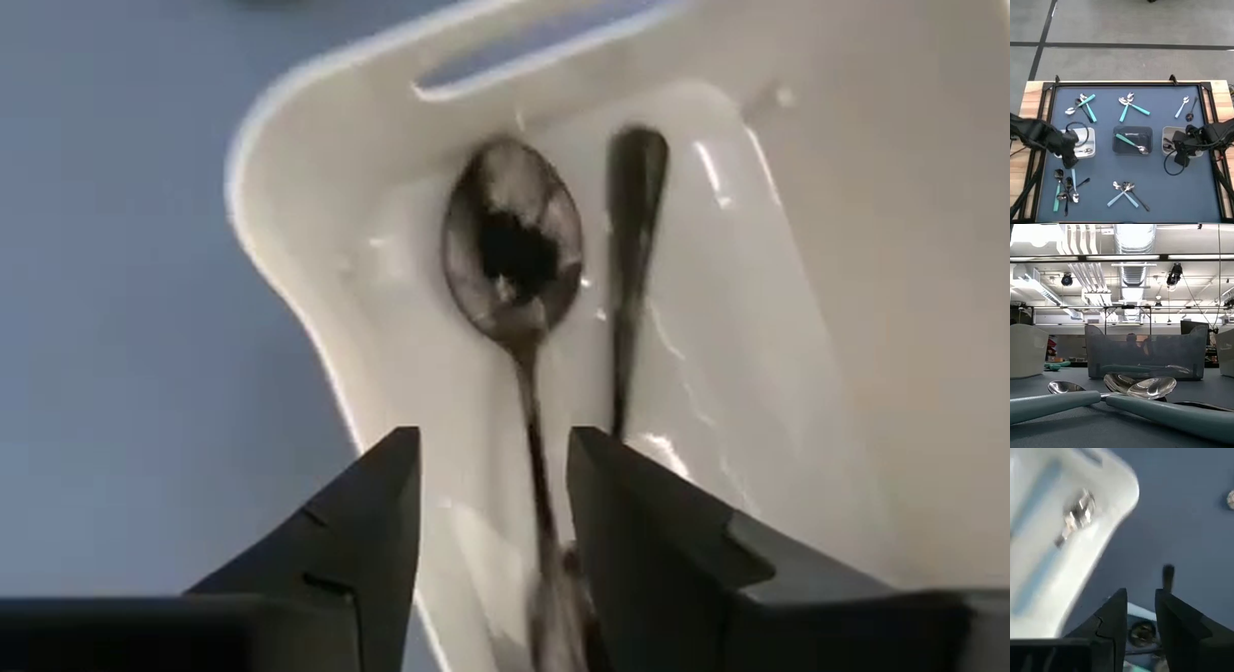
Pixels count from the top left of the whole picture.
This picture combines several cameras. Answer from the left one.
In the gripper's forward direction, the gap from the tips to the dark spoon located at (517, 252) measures 8.9 cm.
